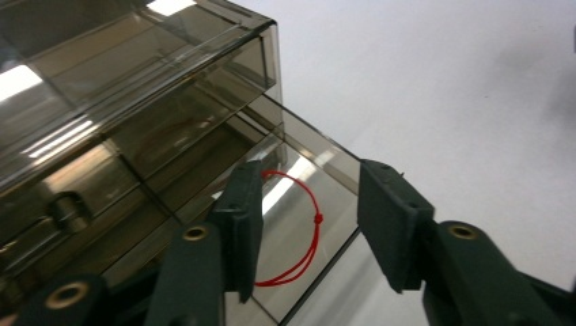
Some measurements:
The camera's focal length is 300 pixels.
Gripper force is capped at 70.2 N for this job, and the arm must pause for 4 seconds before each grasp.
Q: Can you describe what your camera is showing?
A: Two dark gripper fingers are held over a smoky, see-through plastic container on a pale surface, with a thin red knotted cord visible between them.
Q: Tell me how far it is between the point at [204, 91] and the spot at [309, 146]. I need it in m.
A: 0.063
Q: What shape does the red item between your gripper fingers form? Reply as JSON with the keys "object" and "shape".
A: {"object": "red cord", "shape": "curved loop"}
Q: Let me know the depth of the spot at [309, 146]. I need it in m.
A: 0.156
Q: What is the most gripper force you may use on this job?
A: I may use at most 70.2 N of gripper force.
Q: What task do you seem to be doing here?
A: I seem to be reaching with the gripper for a thin cord at a see-through container.
